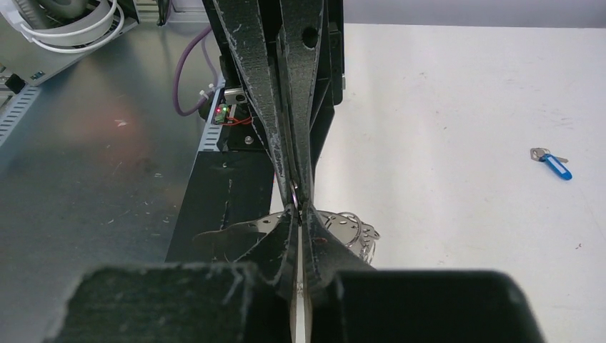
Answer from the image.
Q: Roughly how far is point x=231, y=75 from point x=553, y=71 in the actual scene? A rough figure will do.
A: My estimate is 65 centimetres.
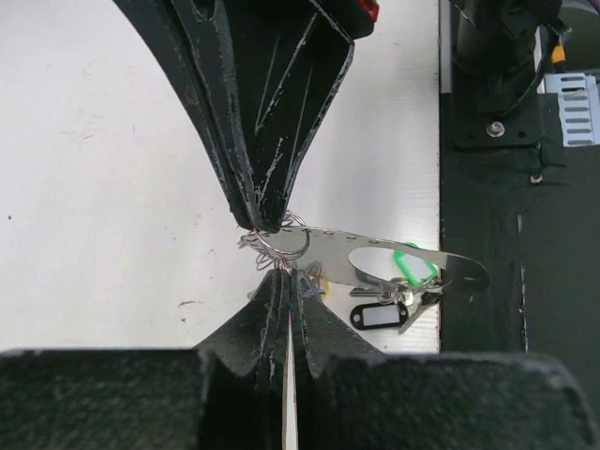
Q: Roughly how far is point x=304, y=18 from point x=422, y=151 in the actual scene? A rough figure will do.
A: My estimate is 26 centimetres.
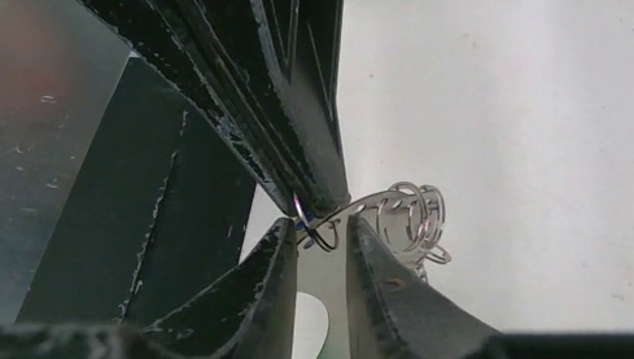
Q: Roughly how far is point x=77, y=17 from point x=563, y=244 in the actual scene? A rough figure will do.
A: My estimate is 42 centimetres.
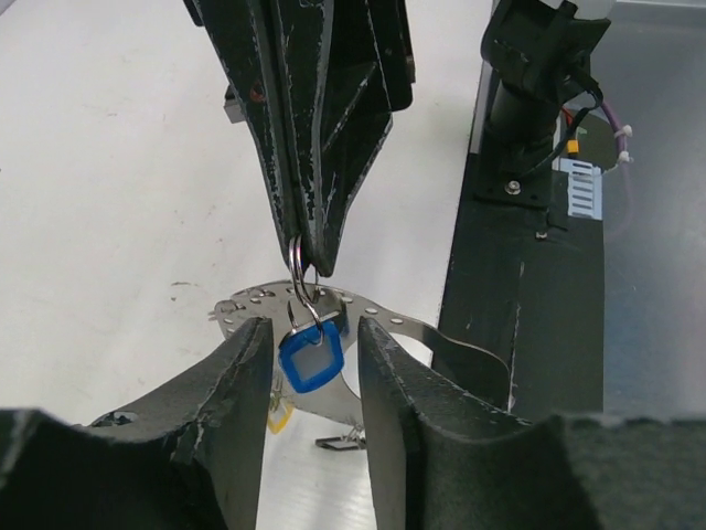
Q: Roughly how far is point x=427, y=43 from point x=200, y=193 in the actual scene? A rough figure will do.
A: My estimate is 34 centimetres.
